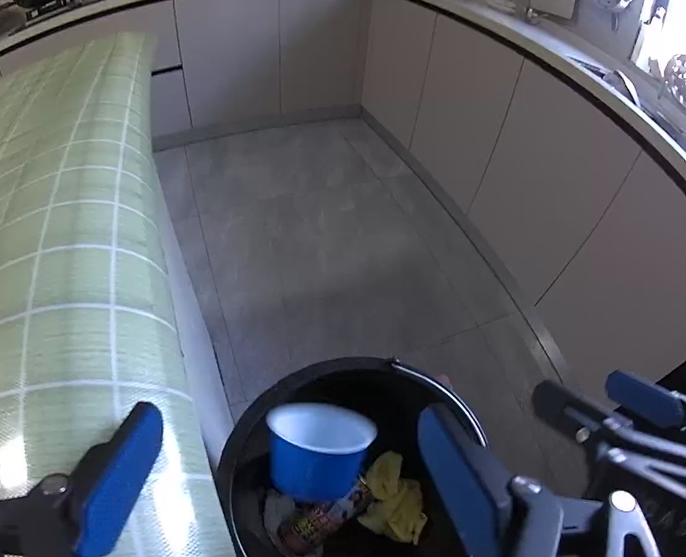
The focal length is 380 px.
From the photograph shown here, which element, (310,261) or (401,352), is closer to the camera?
(401,352)

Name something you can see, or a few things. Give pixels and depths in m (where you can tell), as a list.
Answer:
- coarse-knit yellow cloth [393, 498]: 0.361 m
- black bin [405, 416]: 0.371 m
- glossy blue plastic cup [319, 454]
- green checked tablecloth [8, 282]: 0.119 m

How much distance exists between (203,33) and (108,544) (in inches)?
65.16

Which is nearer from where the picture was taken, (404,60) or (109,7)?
(109,7)

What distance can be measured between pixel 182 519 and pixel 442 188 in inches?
59.38

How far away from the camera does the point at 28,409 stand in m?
0.089

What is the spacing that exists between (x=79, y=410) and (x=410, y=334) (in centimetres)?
107.7

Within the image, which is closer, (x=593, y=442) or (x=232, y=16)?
(x=593, y=442)

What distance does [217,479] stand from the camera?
248 millimetres

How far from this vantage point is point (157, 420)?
0.099m

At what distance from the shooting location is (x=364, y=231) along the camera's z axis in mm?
1364

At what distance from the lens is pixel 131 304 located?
12.9cm

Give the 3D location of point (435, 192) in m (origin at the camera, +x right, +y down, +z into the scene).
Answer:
(0.390, -0.354, 1.507)

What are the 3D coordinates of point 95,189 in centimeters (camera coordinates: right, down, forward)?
(-12.5, -4.9, 16.1)

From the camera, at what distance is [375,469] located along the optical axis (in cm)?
38.6

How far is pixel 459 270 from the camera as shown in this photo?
130.6 cm

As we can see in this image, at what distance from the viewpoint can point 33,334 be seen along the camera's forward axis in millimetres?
106

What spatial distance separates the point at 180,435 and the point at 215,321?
1005mm
